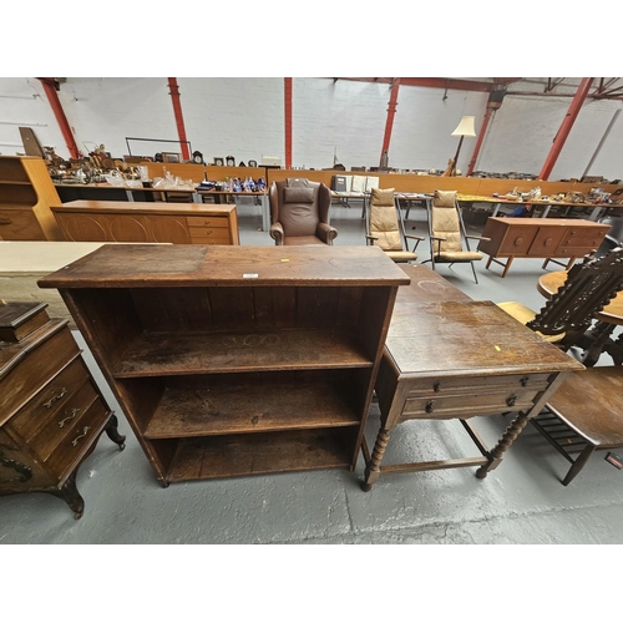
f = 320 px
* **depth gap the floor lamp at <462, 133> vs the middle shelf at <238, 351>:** 3.59 meters
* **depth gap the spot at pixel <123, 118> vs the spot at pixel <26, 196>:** 3.52 meters
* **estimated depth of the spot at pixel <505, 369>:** 1.12 meters
